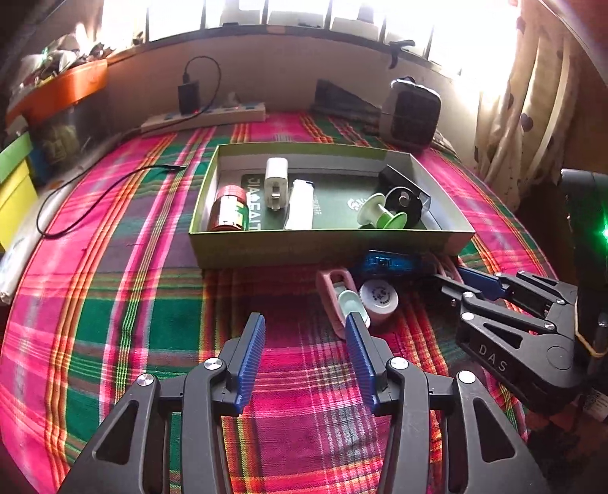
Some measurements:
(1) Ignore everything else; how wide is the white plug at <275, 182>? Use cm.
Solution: approximately 2.0 cm
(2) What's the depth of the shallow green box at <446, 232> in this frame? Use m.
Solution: approximately 0.168 m
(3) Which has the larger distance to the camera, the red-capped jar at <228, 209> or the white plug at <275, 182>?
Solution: the white plug
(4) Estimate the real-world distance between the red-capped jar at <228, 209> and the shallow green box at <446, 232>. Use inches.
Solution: approximately 6.7 in
